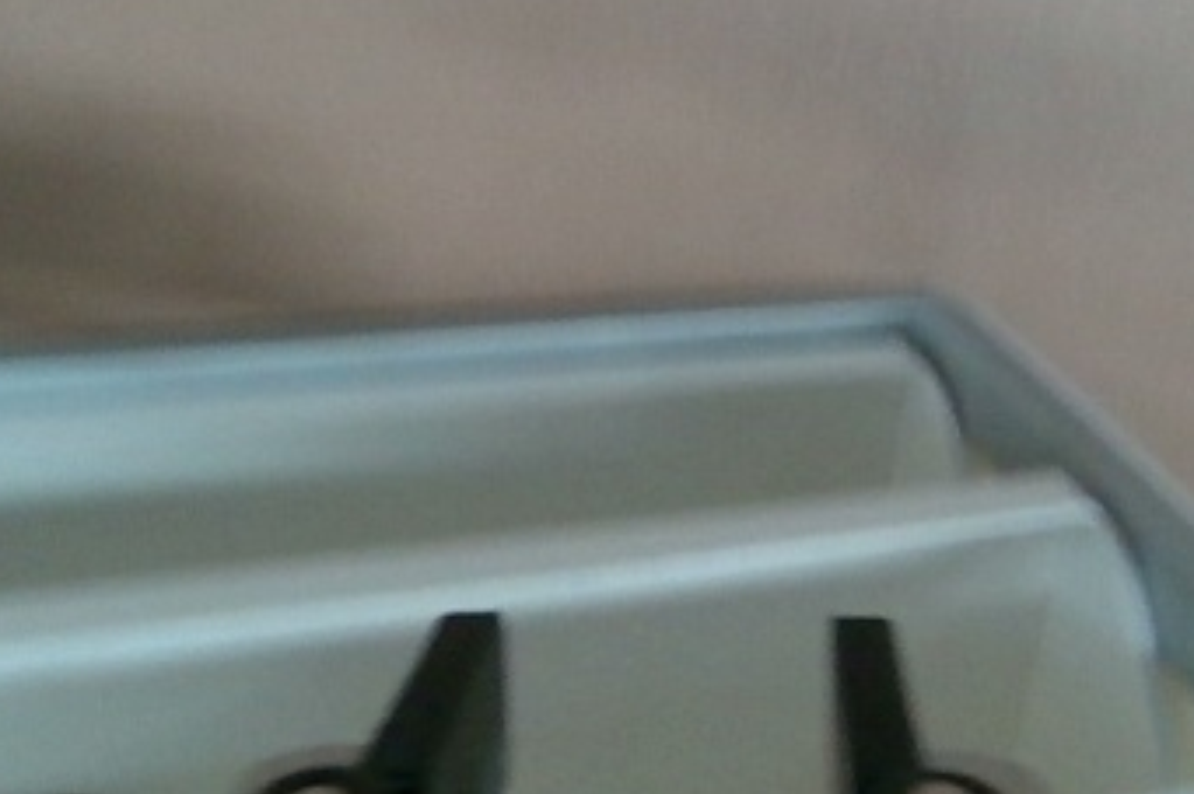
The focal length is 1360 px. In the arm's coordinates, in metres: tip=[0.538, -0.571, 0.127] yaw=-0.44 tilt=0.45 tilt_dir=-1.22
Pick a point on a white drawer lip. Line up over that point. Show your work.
White drawer lip: pixel (495, 582)
Where the gripper would land: (490, 308)
Error right in the image ≈ -0.014 m
Error up in the image ≈ -0.009 m
Image right, in the arm's axes = (cos(yaw), sin(yaw)) = (cos(-0.44), sin(-0.44)) = (0.905, -0.426)
Image up, in the arm's axes = (-sin(yaw), cos(yaw)) = (0.426, 0.905)
Move = error right × image right + error up × image up = -0.014 × (0.905, -0.426) + (-0.009) × (0.426, 0.905) = (-0.017, -0.002) m
Target = tip + move = (0.538, -0.571) + (-0.017, -0.002) = (0.521, -0.573) m
Distance to move = √((-0.017)² + (-0.002)²) = 0.017 m
Lined up before moving (within 0.02 m)? 0.017 < 0.02, so yes
